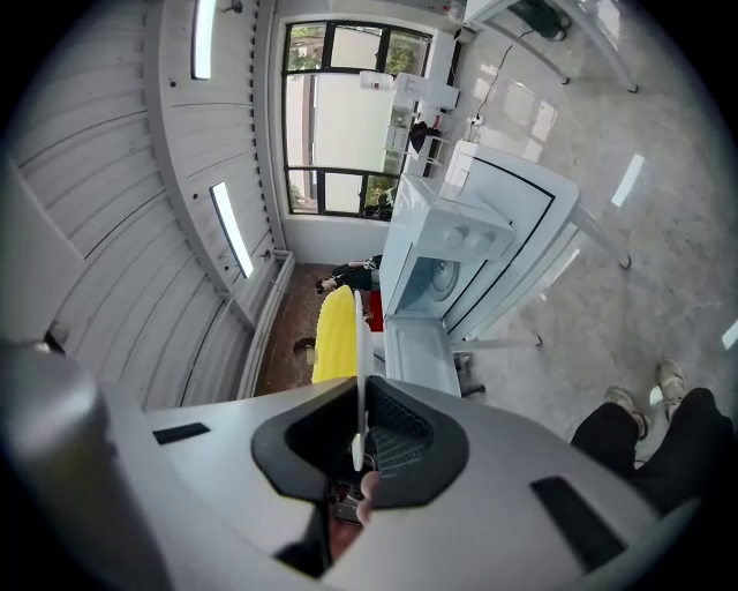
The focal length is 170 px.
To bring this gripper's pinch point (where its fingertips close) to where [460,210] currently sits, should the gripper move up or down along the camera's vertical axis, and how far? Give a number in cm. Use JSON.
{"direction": "up", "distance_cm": 23.2}

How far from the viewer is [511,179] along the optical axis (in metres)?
0.338

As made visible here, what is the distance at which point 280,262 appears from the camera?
149.19 inches

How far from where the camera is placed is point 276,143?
2118 mm

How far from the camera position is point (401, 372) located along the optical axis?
530 millimetres

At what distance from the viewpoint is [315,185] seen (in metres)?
2.964

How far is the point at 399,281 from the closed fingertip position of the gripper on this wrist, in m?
0.426

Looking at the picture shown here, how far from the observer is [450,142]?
1.719m

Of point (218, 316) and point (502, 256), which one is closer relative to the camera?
point (502, 256)

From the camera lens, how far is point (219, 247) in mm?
1799

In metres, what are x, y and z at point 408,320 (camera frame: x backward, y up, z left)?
(-0.639, -0.099, -0.149)

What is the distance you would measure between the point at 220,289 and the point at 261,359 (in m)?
1.257

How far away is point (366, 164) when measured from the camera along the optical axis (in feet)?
8.852

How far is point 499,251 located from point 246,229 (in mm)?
3154

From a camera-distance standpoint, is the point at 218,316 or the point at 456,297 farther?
the point at 218,316

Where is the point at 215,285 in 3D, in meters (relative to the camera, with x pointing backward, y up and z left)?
(-1.766, 0.102, 1.921)

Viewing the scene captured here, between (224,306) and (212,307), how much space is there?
240mm

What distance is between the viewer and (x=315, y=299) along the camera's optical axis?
345.2cm

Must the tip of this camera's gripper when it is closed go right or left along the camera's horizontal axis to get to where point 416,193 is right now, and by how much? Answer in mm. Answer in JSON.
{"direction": "right", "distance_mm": 120}

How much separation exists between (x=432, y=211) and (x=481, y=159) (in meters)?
0.398

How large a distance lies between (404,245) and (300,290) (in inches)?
135.29

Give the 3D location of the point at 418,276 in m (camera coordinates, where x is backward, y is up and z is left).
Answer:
(-0.750, 0.077, -0.216)

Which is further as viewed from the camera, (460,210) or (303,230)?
(303,230)

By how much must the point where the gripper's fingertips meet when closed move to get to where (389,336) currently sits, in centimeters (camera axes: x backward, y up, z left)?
(-48.9, -9.6, -7.8)

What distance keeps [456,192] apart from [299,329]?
10.243ft

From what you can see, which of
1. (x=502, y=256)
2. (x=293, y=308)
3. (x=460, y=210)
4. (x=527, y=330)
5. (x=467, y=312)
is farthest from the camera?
(x=293, y=308)

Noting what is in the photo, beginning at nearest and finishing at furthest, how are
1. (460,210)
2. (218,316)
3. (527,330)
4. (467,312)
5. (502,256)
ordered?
(460,210), (502,256), (467,312), (527,330), (218,316)
